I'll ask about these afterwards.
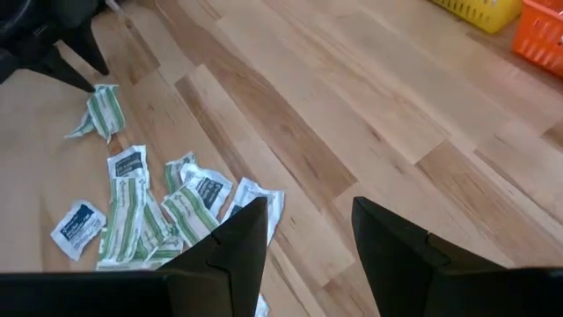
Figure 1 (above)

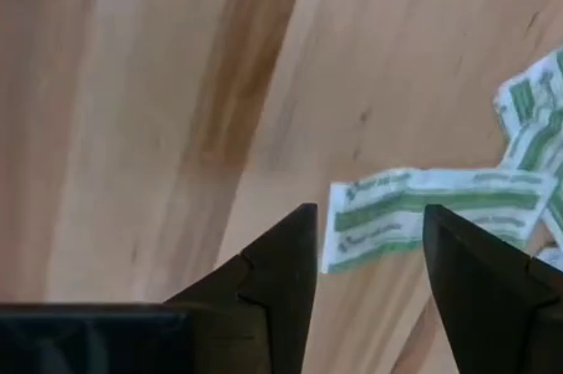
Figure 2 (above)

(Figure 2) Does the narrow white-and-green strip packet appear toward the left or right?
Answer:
Right
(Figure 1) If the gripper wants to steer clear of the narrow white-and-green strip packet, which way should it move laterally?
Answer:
Right
